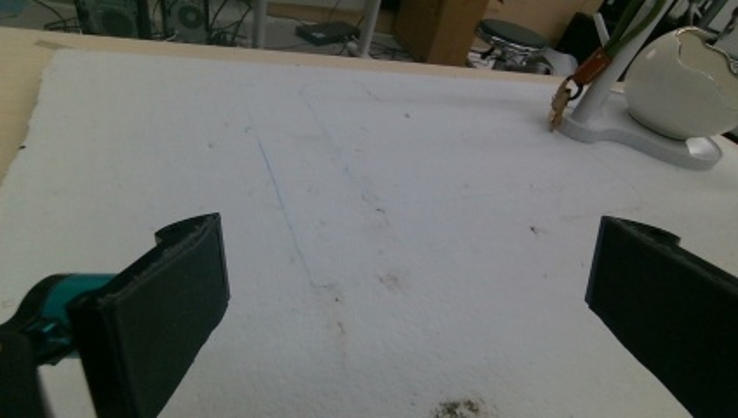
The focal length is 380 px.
### Camera distance of point (317,307)?
About 185 mm from the camera.

### Point (700,79) is less than 240 mm from camera, true? True or false?
false

### With point (228,235) as zero, what's the depth of point (305,18)?
2077 mm.

### Who's farther from the camera here, point (216,288) or point (23,18)?
Point (23,18) is more distant.

### Need depth of point (514,168) from the camera.
It's roughly 335 mm from the lens.

### Estimate, in the real 3D scene, the distance from point (700,79) to point (317,307).
roughly 472 mm

